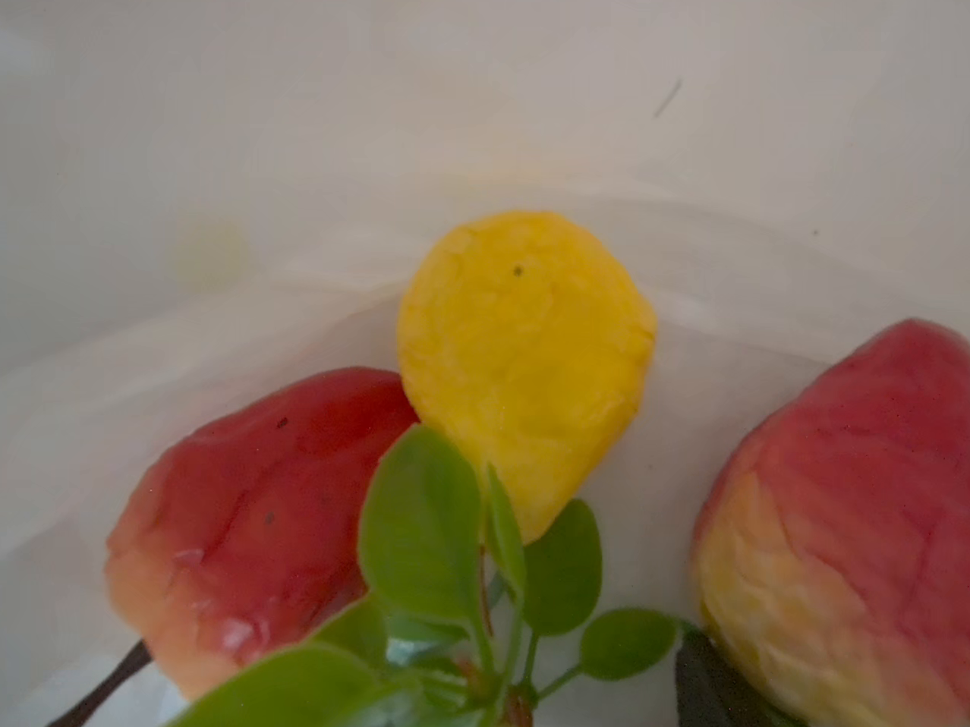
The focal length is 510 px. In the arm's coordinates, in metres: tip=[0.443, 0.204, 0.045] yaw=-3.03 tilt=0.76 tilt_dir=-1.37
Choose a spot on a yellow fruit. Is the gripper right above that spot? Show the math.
Yellow fruit: pixel (544, 291)
Spot straight below the gripper: (537, 632)
Offset right in the picture ≈ 0.004 m
Offset up in the picture ≈ 0.066 m
Picture right, in the arm's axes = (cos(yaw), sin(yaw)) = (cos(-3.03), sin(-3.03)) = (-0.994, -0.111)
Picture up, in the arm's axes = (-sin(yaw), cos(yaw)) = (0.111, -0.994)
Move = offset right * picture right + offset up * picture up = 0.004 * (-0.994, -0.111) + 0.066 * (0.111, -0.994) = (0.003, -0.066) m
Target = tip + move = (0.443, 0.204) + (0.003, -0.066) = (0.446, 0.138) m
Distance to move = sqrt(0.003^2 + (-0.066)^2) = 0.066 m
Lined up (within 0.02 m)? 0.066 >= 0.02, so no
